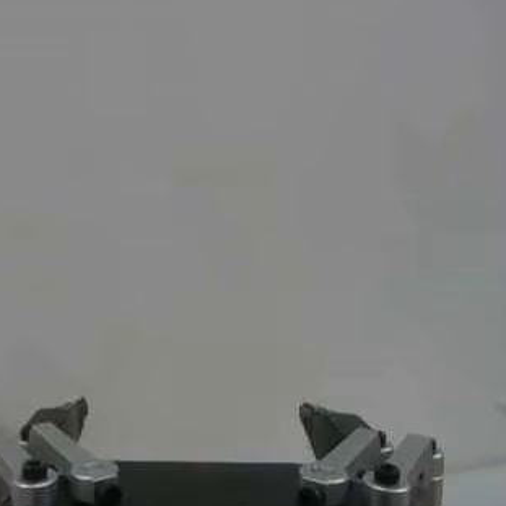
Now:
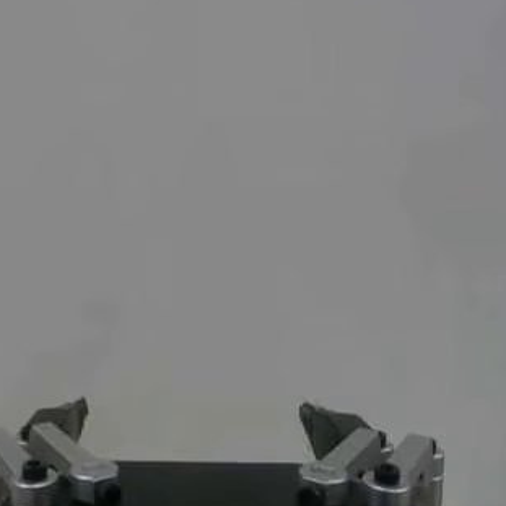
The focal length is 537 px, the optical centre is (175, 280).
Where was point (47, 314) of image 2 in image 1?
[31, 283]
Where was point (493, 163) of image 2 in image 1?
[459, 131]
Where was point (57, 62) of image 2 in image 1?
[35, 33]
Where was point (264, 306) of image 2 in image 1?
[241, 272]
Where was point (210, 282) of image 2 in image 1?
[189, 249]
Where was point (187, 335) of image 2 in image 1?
[168, 302]
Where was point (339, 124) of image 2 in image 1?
[312, 94]
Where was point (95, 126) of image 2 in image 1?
[74, 97]
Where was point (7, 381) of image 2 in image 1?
out of view
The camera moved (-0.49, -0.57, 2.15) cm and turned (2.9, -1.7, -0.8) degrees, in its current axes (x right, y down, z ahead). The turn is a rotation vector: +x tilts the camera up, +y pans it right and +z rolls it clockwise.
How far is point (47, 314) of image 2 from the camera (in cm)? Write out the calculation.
Match in image 1: (31, 283)
Lens distortion: small
Corrected for the turn = (31, 283) rotated by (-2.9, 1.7, 0.8) degrees = (48, 308)
Disparity in y = 308 - 314 = -6 px, too small to triangulate
Depth ≈ 67.1 cm
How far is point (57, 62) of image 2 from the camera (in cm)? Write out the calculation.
Match in image 1: (35, 33)
Lens distortion: small
Corrected for the turn = (35, 33) rotated by (-2.9, 1.7, 0.8) degrees = (58, 65)
Disparity in y = 65 - 62 = 3 px, too small to triangulate
Depth ≈ 67.0 cm
